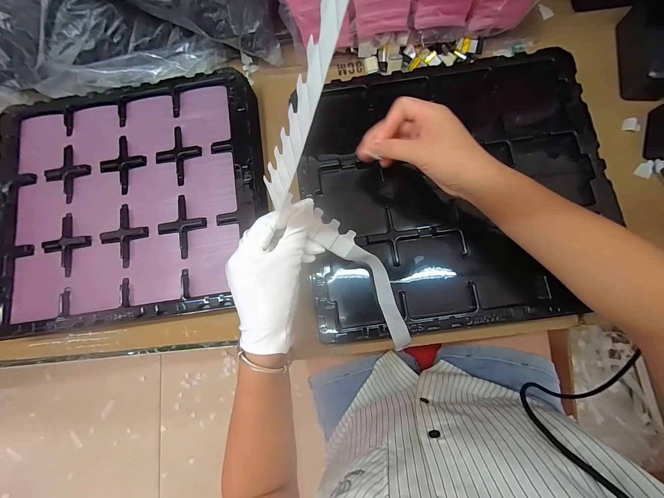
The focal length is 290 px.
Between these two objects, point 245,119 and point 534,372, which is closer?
point 245,119

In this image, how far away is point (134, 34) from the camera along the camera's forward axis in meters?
0.411

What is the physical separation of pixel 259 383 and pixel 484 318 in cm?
25.3

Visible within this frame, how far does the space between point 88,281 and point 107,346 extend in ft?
0.349

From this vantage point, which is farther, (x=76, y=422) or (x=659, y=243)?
(x=76, y=422)

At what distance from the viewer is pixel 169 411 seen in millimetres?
1114

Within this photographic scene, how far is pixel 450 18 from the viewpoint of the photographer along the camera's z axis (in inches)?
15.87

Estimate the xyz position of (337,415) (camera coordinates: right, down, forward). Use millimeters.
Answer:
(9, 285, 503)

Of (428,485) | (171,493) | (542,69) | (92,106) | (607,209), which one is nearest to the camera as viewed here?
(428,485)

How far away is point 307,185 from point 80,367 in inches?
51.66

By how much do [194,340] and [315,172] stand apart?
11.70 inches

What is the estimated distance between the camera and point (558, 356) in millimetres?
629

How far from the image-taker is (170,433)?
3.610ft

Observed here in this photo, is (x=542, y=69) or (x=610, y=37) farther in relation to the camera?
(x=610, y=37)

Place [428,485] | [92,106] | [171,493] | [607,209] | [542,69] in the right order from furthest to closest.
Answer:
[171,493]
[92,106]
[542,69]
[607,209]
[428,485]

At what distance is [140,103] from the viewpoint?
17.00 inches

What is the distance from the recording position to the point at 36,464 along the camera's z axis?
3.569 ft

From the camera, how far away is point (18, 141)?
434 millimetres

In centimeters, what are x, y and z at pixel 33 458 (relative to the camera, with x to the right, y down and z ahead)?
(-110.8, 77.7, 109.5)

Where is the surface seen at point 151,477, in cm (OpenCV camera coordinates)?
(-65.4, 82.9, 106.9)

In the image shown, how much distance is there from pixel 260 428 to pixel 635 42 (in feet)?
2.333

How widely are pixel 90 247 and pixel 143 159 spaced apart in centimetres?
14.1

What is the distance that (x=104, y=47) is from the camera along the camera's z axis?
1.329ft
